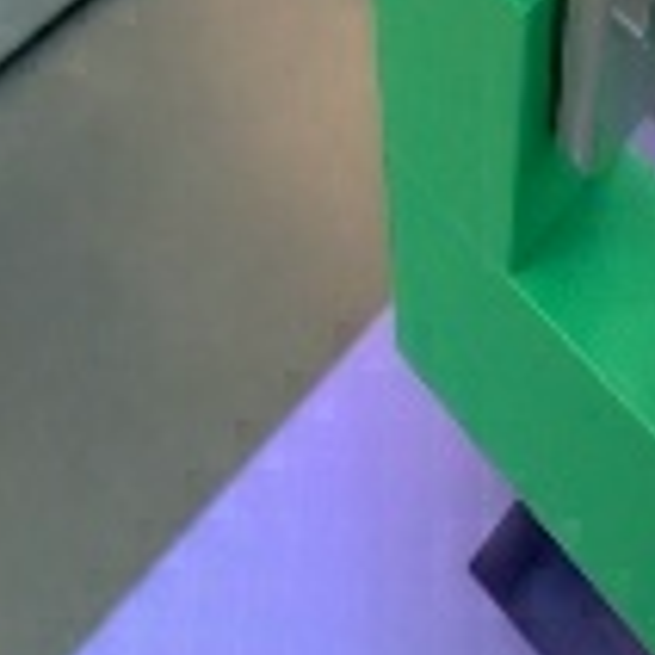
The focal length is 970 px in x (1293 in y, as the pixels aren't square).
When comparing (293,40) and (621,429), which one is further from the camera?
(293,40)

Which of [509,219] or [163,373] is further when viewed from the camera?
[163,373]

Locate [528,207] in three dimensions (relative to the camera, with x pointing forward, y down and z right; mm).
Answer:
(148, -14, 31)

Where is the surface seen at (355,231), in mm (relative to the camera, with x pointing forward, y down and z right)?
(386, -29, 12)

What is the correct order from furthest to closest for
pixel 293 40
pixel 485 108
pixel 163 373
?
1. pixel 293 40
2. pixel 163 373
3. pixel 485 108

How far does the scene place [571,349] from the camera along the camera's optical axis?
15.2 centimetres

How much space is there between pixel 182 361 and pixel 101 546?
5.8cm

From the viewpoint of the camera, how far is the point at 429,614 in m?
0.261

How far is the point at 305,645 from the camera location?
0.866ft

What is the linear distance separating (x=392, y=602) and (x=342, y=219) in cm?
15.3

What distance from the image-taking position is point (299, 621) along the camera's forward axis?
10.51 inches

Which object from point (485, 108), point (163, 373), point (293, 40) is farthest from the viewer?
point (293, 40)

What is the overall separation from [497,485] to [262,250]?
149mm

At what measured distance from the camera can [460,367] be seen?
0.623 feet

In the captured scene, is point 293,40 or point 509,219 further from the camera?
point 293,40

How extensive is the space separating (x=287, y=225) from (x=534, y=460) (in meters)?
0.222

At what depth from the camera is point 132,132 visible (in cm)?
42.7

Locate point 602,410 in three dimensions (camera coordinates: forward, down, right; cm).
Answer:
(15.3, 1.0, 4.5)

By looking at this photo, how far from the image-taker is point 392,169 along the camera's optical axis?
0.170 m

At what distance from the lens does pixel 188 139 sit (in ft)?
1.381

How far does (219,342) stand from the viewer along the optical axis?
375mm

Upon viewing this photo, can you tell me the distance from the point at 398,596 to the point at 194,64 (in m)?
0.239
